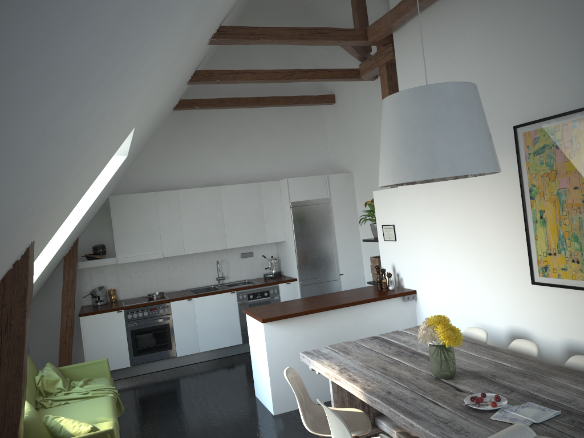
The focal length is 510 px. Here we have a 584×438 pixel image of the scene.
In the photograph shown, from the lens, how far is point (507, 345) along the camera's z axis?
4.10 meters

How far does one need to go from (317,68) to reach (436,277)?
15.3ft

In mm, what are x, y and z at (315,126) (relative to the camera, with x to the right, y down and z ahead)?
(377, -1503, 8254)

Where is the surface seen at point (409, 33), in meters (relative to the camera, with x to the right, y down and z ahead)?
(1.13, -1.78, 4.85)

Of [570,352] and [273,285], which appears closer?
[570,352]

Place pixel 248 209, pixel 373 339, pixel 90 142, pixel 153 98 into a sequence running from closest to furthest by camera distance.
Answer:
pixel 90 142 < pixel 153 98 < pixel 373 339 < pixel 248 209

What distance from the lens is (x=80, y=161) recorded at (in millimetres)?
2186

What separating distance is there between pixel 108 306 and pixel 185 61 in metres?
4.05

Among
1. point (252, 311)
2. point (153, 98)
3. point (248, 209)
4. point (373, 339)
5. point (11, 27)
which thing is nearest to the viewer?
point (11, 27)

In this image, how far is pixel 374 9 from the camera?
6.50 m

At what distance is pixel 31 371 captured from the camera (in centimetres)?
452

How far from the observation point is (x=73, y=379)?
504cm

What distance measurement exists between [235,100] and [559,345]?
17.5 feet

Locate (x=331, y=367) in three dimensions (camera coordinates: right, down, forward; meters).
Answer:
(0.27, 1.01, 3.44)

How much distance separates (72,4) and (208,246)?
6.36m

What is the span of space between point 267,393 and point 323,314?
92cm

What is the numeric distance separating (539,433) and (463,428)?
0.31m

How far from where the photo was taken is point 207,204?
7.15 m

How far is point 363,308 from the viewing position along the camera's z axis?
5.08 meters

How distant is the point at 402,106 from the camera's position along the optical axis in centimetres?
278

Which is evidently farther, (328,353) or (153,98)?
(328,353)

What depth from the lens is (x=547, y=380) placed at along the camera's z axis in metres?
2.78

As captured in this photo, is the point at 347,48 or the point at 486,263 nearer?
the point at 486,263
